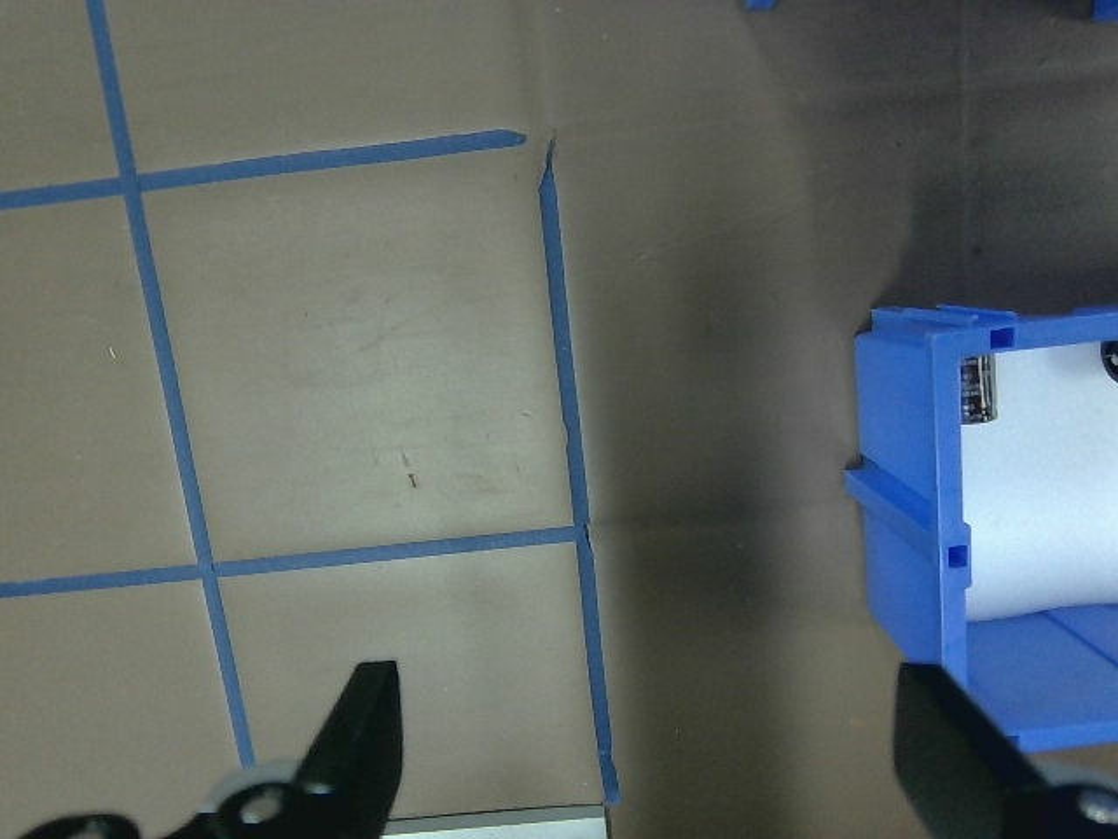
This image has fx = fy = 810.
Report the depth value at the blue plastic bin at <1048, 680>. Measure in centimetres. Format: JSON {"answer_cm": 44.5}
